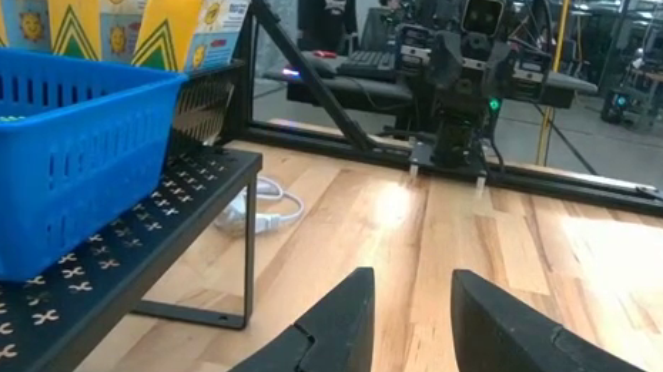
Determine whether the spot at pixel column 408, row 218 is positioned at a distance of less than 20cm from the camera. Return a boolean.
False
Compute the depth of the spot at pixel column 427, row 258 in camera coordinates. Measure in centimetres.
About 48.2cm.
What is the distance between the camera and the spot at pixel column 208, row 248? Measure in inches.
About 18.1in.
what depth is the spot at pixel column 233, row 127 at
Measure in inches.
About 31.1in.
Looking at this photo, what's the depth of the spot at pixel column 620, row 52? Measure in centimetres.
About 441.8cm.
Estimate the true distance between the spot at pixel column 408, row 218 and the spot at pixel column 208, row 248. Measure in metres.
About 0.243m.
